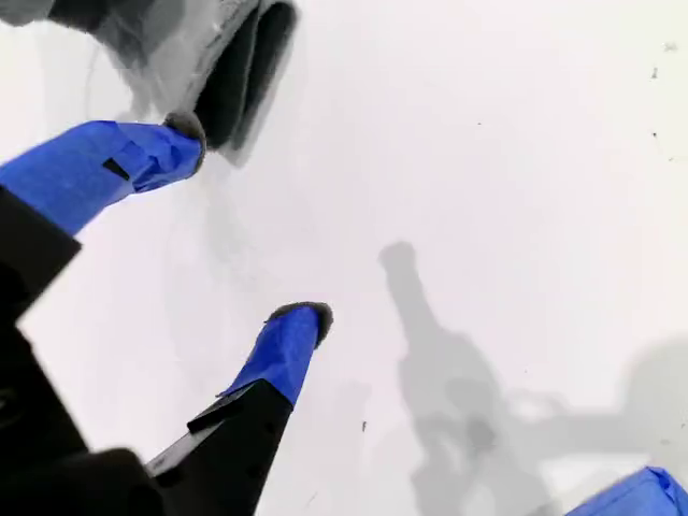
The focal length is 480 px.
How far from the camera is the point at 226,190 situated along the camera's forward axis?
1.024ft

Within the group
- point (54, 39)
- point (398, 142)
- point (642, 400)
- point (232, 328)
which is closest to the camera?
point (642, 400)

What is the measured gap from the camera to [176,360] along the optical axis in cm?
35.2

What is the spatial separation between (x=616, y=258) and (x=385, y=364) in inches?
4.59

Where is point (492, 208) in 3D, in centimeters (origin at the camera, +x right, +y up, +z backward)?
(6.2, 2.1, -20.8)

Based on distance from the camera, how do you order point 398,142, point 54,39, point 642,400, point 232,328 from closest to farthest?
1. point 642,400
2. point 398,142
3. point 232,328
4. point 54,39

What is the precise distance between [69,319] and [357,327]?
1.096 ft

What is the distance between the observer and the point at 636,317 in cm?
17.8

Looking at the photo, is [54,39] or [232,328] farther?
[54,39]

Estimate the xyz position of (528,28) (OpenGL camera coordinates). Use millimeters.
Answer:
(71, 90, -193)

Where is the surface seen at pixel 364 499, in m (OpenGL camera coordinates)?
(0.009, -0.126, -0.255)

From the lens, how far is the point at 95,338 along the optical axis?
16.88 inches

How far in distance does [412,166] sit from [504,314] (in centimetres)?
8.0

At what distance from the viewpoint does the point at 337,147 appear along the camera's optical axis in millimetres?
255

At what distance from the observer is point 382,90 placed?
234 millimetres

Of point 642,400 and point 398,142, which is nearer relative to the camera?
point 642,400

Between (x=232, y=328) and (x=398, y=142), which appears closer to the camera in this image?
(x=398, y=142)

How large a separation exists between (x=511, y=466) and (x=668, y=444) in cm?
6.1

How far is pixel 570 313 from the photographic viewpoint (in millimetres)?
192

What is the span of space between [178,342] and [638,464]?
286mm

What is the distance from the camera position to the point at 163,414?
364 mm

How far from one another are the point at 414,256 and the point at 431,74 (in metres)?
0.08

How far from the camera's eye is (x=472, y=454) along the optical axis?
0.716 feet
